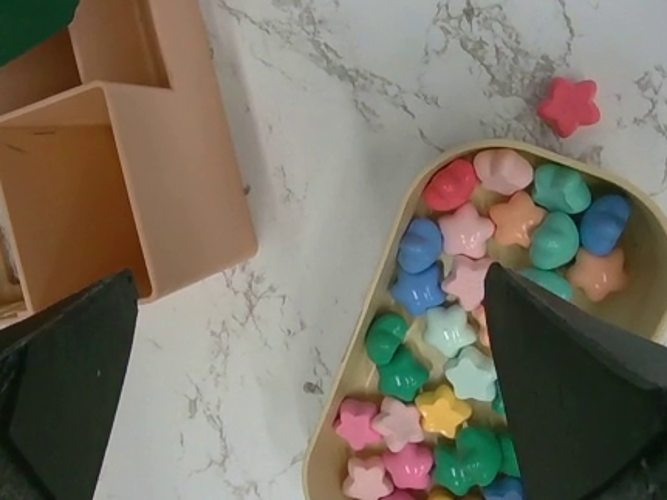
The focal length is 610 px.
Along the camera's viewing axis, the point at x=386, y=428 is 27 cm out.
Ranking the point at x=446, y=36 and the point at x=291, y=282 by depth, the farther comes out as the point at x=291, y=282.
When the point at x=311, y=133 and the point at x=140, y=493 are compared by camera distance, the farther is the point at x=140, y=493.
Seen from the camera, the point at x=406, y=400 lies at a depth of 28 cm.
